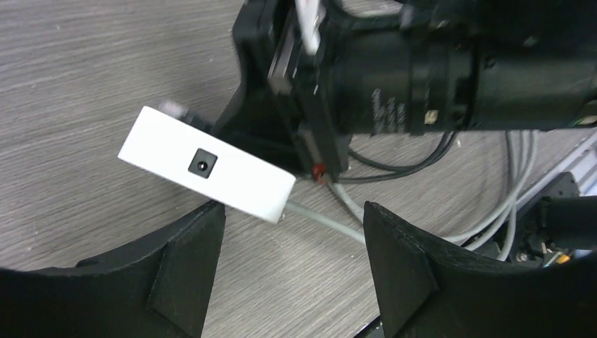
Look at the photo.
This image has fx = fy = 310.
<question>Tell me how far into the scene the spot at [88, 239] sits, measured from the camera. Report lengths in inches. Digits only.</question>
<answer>7</answer>
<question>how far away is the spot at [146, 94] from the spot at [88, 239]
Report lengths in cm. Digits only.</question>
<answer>10</answer>
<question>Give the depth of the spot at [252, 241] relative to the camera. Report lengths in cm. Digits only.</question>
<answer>23</answer>
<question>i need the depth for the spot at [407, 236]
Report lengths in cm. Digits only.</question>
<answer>10</answer>
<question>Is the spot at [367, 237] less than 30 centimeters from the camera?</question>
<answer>yep</answer>
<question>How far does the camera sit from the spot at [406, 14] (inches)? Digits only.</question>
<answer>5</answer>
